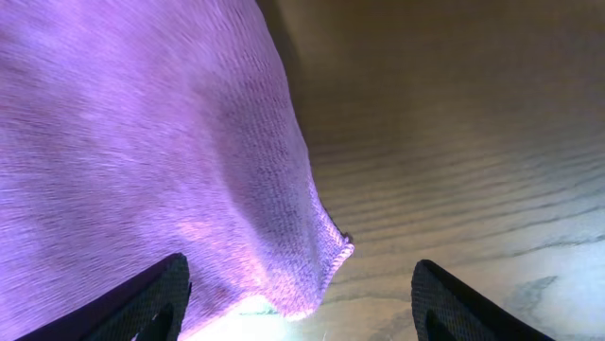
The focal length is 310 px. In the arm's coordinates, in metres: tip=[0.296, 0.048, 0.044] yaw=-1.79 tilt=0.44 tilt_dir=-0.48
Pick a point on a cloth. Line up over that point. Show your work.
Cloth: at (156, 169)
Going straight down, the gripper lands at: (289, 250)
Gap right in the image: about -0.060 m
Gap up in the image: about 0.034 m
Image right, in the arm's axes = (cos(yaw), sin(yaw)) = (cos(-1.79), sin(-1.79)) = (-0.217, -0.976)
Image up, in the arm's axes = (-sin(yaw), cos(yaw)) = (0.976, -0.217)
Move = gap right * image right + gap up * image up = -0.060 * (-0.217, -0.976) + 0.034 * (0.976, -0.217) = (0.046, 0.051) m
Goal = tip + move = (0.296, 0.048) + (0.046, 0.051) = (0.342, 0.099) m
Distance to move = sqrt(0.046^2 + 0.051^2) = 0.069 m
Already lined up (within 0.02 m)? 0.069 >= 0.02, so no
